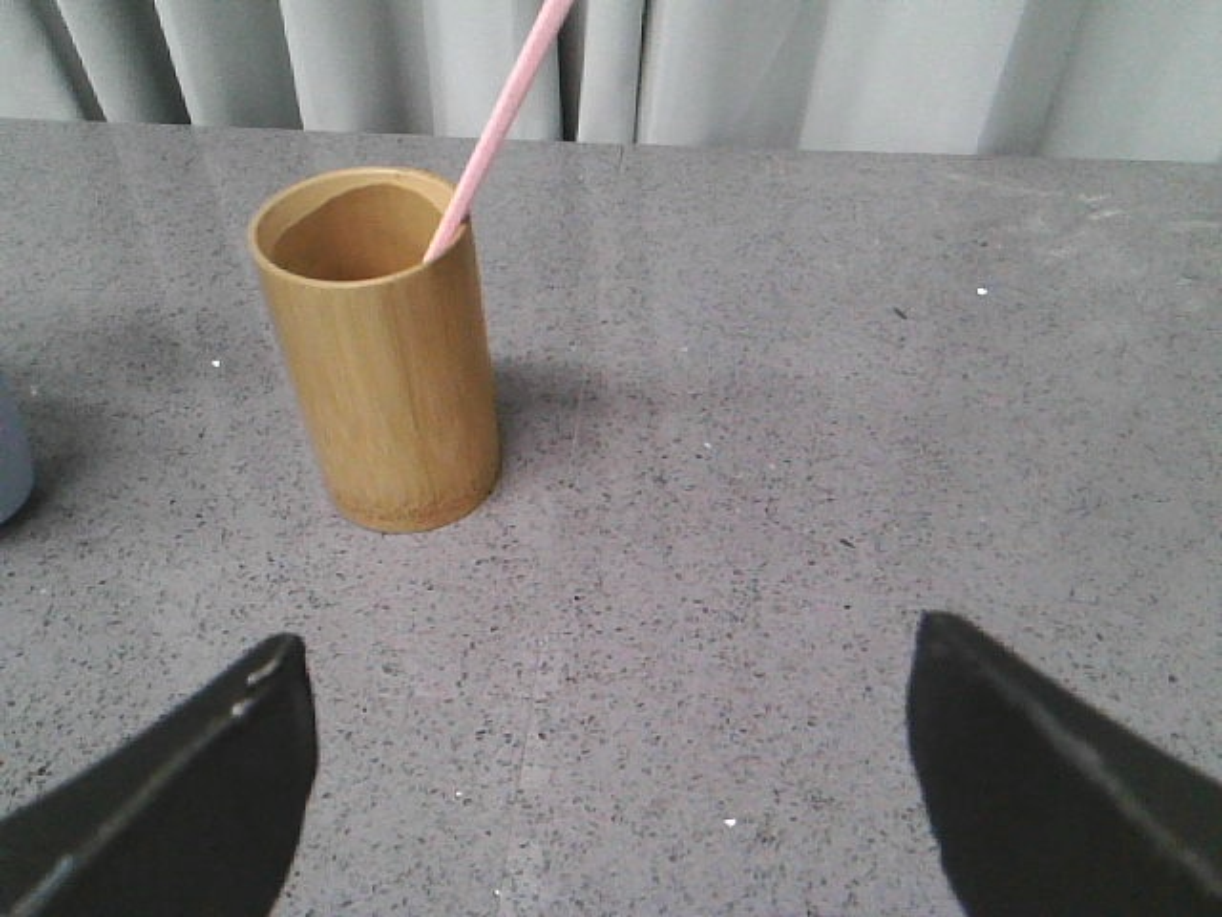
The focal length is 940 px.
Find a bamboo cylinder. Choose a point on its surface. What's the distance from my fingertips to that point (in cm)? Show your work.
Where the fingertips would meet: pixel (628, 694), depth ~ 11.7 cm
Bamboo cylinder: pixel (379, 329), depth ~ 32.0 cm
Ahead = object depth - fingertip depth = 32.0 - 11.7 = 20.3 cm
Right of the fingertips ~ -8.0 cm
Down from the fingertips ~ -6.8 cm
Straight-line distance = sqrt(ahead**2 + right**2 + down**2) = sqrt(20.3**2 + (-8.0)**2 + (-6.8)**2) = 22.9 cm
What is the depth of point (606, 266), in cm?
54.4
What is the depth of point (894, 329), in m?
0.50
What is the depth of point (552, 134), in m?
0.67
